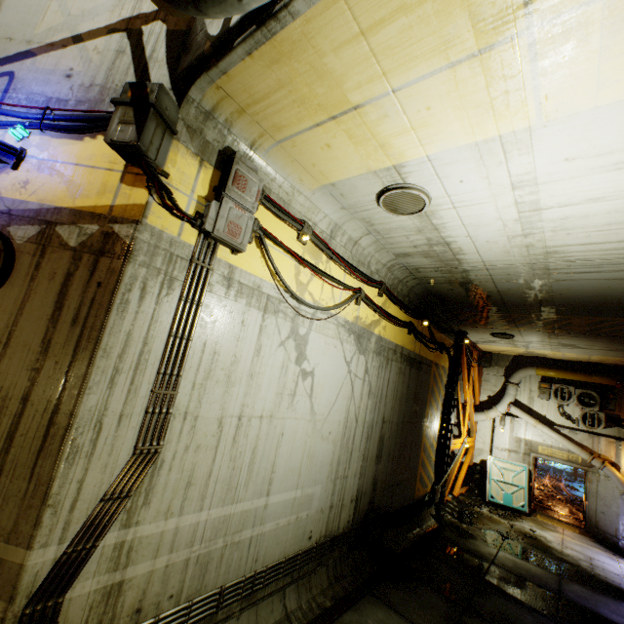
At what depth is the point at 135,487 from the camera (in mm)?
3477

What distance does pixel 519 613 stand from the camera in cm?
682

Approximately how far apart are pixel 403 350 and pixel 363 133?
629cm

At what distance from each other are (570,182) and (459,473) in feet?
48.1

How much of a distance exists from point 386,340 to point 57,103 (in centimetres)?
739

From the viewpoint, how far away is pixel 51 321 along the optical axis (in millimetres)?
3287

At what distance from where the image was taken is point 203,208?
4.01m

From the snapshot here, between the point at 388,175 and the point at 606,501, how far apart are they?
55.0ft

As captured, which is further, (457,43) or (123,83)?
(123,83)

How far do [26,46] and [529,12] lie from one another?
5.79 metres

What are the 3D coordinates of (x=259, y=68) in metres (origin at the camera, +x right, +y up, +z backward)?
(-0.56, 2.61, -3.34)

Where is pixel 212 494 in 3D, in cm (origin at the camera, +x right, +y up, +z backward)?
(-137, -251, -428)

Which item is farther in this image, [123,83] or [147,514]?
[123,83]

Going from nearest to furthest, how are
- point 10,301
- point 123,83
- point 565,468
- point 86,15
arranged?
point 10,301, point 123,83, point 86,15, point 565,468

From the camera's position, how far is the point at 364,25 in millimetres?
2732

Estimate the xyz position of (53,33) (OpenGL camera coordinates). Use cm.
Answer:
(-340, 366, -410)

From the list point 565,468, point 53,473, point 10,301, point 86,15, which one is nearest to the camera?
point 53,473

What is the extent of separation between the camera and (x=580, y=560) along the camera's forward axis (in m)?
10.3

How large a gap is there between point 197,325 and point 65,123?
9.48ft

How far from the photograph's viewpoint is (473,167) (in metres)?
4.08

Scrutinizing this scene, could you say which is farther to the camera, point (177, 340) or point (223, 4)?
point (177, 340)

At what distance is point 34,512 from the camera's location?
9.55 feet

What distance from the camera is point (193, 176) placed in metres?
3.90
